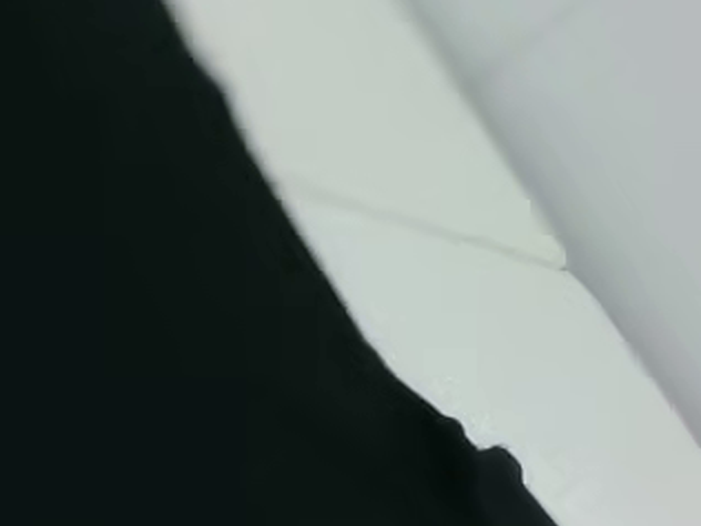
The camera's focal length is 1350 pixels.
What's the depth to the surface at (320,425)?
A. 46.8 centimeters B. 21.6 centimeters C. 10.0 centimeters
A
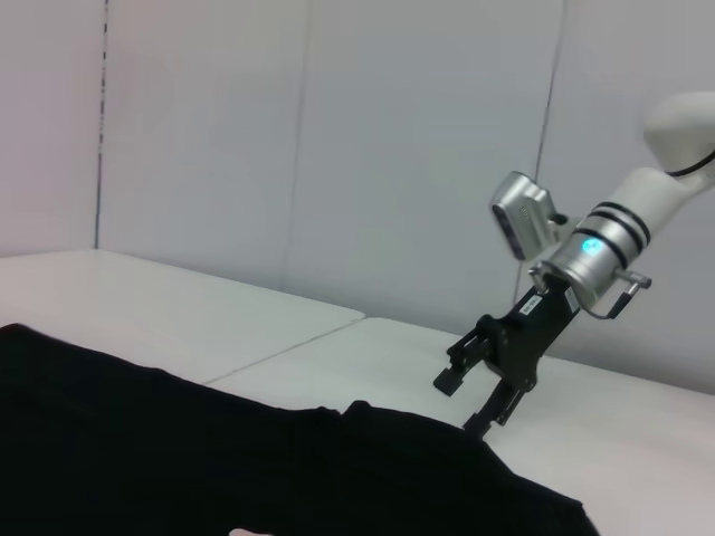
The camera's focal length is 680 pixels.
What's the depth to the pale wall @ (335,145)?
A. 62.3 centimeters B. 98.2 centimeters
B
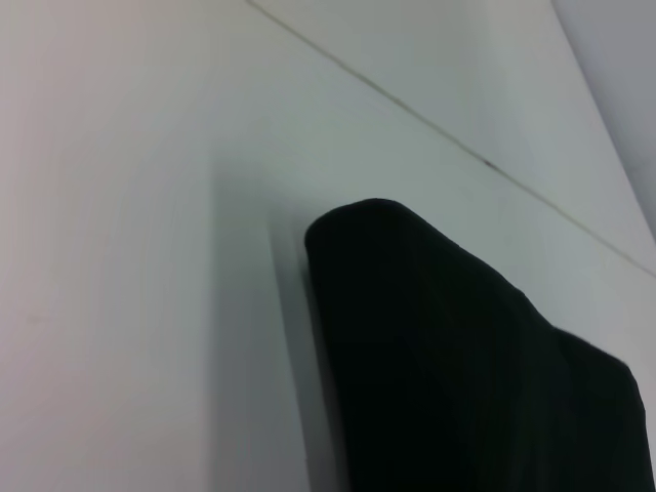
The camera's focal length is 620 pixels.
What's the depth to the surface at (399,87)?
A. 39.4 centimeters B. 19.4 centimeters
A
